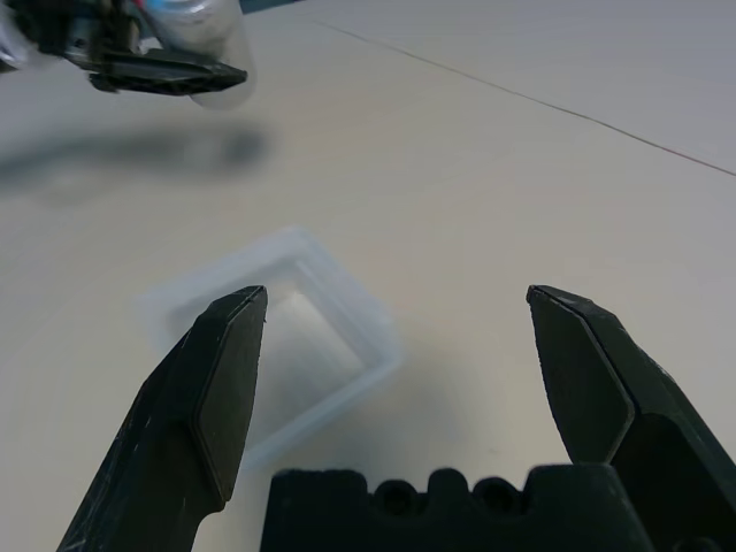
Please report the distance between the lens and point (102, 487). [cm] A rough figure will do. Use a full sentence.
The camera is separated from point (102, 487) by 7 centimetres.

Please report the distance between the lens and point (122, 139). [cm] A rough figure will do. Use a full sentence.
The camera is separated from point (122, 139) by 48 centimetres.

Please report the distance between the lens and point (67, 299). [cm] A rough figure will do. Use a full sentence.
The camera is separated from point (67, 299) by 30 centimetres.

